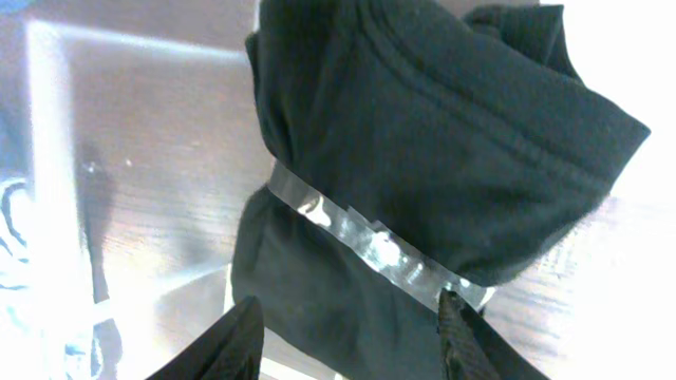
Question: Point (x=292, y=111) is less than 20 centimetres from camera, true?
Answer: yes

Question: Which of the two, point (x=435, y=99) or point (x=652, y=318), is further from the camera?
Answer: point (x=652, y=318)

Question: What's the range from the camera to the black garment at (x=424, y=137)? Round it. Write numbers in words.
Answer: eleven centimetres

